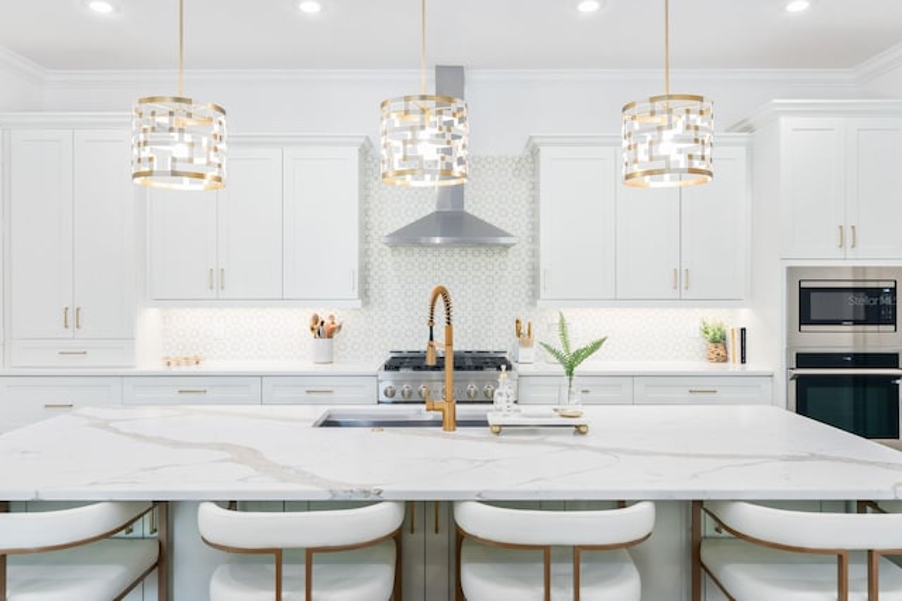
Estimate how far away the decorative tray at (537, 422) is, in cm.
222.3
